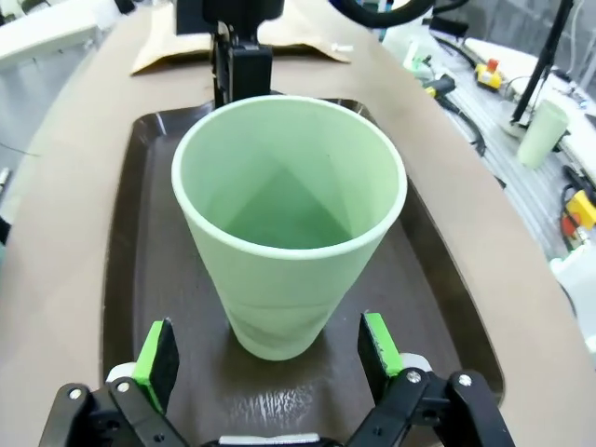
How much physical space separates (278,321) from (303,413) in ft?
0.35

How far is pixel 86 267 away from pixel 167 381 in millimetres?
209

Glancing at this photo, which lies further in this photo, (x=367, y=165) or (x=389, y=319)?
(x=389, y=319)

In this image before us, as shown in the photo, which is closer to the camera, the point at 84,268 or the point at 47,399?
the point at 47,399

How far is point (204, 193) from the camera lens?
148 mm

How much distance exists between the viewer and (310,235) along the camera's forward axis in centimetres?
21.0

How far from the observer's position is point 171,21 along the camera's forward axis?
617 mm

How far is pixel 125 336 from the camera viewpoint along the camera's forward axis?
0.23 m

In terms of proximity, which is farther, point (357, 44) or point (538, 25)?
point (538, 25)

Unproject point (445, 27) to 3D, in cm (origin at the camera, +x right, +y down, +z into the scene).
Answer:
(110.8, -145.8, 194.5)

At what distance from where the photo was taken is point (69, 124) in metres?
0.40

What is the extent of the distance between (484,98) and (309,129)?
955mm

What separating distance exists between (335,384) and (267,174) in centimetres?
15.6

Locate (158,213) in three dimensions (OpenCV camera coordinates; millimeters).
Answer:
(-127, -16, 307)

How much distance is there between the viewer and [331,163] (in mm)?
164

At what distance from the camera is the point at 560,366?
0.24 meters

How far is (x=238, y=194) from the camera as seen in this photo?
0.18m

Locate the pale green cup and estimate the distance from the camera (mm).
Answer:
(288, 223), 208 mm
